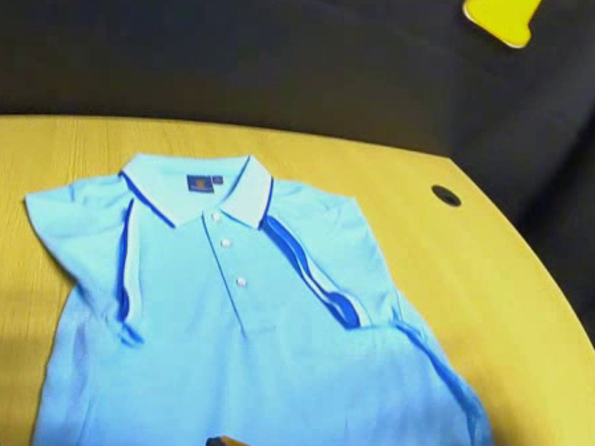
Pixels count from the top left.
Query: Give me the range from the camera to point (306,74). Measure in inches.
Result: I'd estimate 21.7 inches.
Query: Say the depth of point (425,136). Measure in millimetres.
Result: Point (425,136) sits about 753 millimetres away.
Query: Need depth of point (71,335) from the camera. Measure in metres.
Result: It's 0.258 metres away.
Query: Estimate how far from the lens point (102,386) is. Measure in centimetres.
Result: The depth is 24.0 centimetres.
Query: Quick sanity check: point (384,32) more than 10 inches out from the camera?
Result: yep
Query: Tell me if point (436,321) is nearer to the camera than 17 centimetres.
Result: nope
